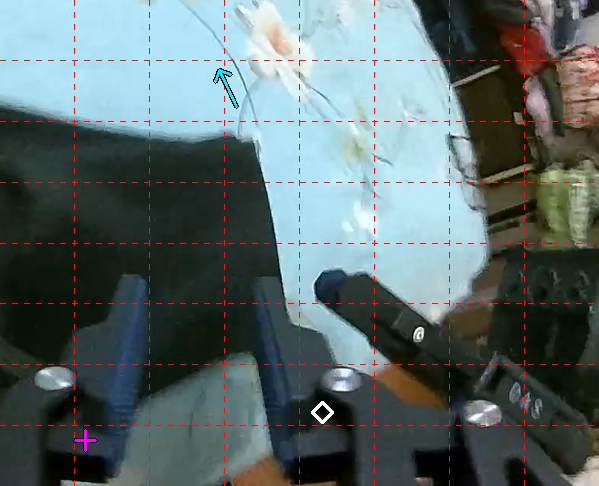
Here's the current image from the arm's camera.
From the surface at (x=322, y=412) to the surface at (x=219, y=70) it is 29.0 centimetres.
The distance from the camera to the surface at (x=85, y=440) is 7.0 centimetres.
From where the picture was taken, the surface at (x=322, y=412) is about 8.7 centimetres away.
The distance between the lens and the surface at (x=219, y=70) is 32.2 centimetres.
